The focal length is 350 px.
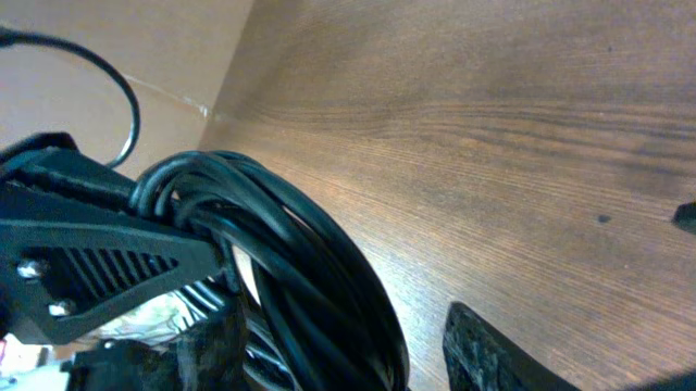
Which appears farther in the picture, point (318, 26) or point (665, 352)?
point (318, 26)

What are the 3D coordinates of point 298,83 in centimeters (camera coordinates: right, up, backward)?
(-7.3, 17.4, -55.4)

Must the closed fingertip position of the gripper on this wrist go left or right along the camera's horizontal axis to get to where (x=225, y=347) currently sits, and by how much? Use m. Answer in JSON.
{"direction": "left", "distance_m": 0.026}

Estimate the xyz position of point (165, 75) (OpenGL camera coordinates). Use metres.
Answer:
(-0.419, 0.277, -0.820)

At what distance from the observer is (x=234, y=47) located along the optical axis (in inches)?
34.83

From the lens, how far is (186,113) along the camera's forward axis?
0.860 metres

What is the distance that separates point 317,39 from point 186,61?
44.4cm

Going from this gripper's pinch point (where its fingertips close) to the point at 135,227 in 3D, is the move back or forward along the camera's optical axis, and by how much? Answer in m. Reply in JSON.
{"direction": "forward", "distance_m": 0.030}

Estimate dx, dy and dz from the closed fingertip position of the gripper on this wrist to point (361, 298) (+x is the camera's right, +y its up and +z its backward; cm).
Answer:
(0.5, 0.4, -1.1)

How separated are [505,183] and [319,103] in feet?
0.996

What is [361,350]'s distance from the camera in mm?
102

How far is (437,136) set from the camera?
1.014ft

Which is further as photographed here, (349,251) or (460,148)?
(460,148)

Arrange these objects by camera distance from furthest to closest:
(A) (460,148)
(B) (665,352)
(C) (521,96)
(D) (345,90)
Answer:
(D) (345,90) > (A) (460,148) > (C) (521,96) > (B) (665,352)

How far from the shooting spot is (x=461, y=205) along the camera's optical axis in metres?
0.271

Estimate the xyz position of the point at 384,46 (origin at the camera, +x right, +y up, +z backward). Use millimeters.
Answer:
(46, 172, -409)

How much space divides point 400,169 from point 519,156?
11.0 centimetres

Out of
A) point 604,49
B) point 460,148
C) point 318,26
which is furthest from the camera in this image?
point 318,26

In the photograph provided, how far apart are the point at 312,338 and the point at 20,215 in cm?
10.5

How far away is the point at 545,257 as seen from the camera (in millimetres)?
216

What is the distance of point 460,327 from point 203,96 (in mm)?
918

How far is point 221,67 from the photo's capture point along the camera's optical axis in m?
0.879

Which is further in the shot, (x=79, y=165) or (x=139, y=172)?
(x=139, y=172)

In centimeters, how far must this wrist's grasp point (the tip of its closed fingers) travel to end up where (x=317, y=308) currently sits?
1.1

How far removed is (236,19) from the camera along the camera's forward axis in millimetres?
874

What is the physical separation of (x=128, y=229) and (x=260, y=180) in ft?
0.177

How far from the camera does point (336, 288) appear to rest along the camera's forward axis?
0.104 metres
